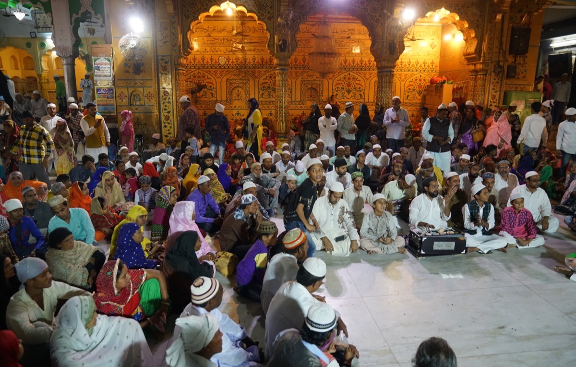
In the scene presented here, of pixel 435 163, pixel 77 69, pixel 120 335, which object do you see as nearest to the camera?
pixel 120 335

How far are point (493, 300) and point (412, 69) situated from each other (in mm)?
10807

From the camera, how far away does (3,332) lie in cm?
227

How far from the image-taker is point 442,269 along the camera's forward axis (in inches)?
188

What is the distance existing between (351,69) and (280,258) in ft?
36.1

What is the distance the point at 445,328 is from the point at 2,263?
3738 millimetres

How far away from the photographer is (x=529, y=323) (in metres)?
3.66

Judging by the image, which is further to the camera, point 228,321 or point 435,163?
point 435,163

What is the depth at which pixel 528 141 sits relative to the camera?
845 cm

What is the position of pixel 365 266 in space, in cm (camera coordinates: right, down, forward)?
(93, 100, 484)

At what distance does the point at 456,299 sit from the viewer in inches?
160

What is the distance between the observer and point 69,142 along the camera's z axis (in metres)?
7.78

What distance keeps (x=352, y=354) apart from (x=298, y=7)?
356 inches

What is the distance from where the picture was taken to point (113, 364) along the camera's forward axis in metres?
2.59

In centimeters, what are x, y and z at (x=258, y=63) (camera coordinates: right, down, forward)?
(-97, -388, 1301)

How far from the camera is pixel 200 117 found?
12.9 m

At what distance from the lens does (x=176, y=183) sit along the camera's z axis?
6023 millimetres

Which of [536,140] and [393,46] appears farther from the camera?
[393,46]

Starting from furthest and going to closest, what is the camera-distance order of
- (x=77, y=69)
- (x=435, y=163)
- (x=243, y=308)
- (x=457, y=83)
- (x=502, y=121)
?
(x=77, y=69) > (x=457, y=83) > (x=502, y=121) > (x=435, y=163) > (x=243, y=308)

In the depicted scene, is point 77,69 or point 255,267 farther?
point 77,69

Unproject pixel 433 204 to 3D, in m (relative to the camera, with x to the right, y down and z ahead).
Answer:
(1.96, 0.29, 5.45)

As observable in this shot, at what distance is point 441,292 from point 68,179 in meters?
5.15

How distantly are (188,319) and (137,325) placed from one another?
0.71 metres
